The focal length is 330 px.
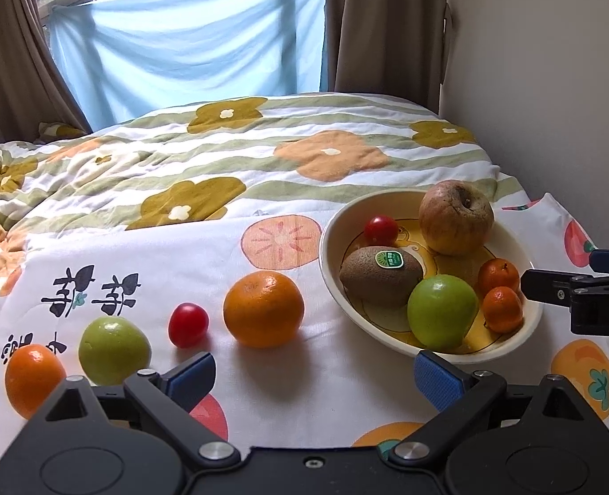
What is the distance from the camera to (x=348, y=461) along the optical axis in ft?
0.183

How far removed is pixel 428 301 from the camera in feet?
0.703

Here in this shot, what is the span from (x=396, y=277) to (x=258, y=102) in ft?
3.445

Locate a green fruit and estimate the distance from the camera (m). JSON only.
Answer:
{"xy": [113, 350], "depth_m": 0.189}

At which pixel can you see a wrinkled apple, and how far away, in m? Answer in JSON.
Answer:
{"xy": [455, 217], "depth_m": 0.257}

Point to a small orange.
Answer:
(33, 379)

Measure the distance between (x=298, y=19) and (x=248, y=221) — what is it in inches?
53.22

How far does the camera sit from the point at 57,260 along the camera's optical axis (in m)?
0.319

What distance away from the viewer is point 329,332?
0.813ft

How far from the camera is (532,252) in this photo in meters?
0.312

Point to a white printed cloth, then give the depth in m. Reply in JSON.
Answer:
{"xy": [142, 261], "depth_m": 0.312}

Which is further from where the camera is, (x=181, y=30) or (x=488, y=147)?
(x=181, y=30)

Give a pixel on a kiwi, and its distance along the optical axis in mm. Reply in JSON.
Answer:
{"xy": [380, 275], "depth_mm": 237}

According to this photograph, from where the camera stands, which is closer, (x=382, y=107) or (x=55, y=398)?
(x=55, y=398)

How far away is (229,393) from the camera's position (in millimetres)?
212

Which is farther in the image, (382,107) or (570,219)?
(382,107)

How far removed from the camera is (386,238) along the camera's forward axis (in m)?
0.295

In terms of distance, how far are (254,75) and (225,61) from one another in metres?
0.154

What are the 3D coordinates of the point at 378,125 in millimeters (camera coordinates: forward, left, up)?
(986, -230, 391)

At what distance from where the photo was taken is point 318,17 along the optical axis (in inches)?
49.20

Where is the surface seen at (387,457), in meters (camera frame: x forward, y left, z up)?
(0.056, -0.017, -0.043)

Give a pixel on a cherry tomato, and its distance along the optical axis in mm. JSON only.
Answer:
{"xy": [188, 325], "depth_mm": 232}

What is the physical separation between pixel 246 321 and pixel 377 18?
138.7 cm
